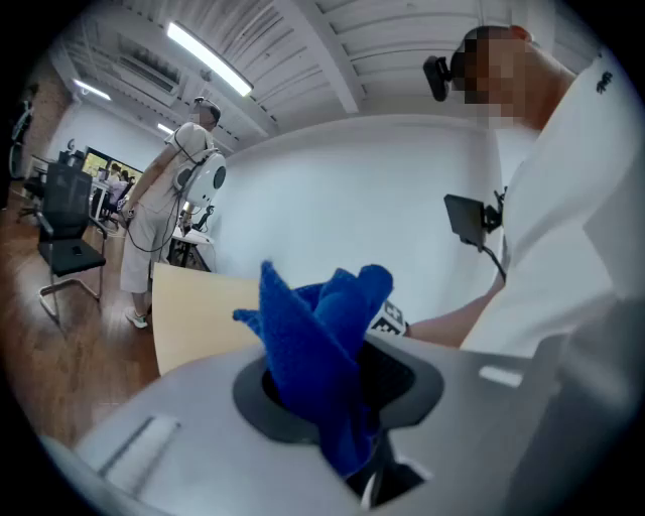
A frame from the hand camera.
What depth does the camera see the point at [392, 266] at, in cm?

91.8 cm

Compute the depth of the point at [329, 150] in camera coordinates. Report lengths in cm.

140.7 cm

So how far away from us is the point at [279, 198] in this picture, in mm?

1620 mm

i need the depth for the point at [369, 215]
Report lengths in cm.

106.2 cm

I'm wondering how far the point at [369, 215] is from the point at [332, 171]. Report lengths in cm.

61.2 cm

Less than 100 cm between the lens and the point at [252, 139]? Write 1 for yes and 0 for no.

0

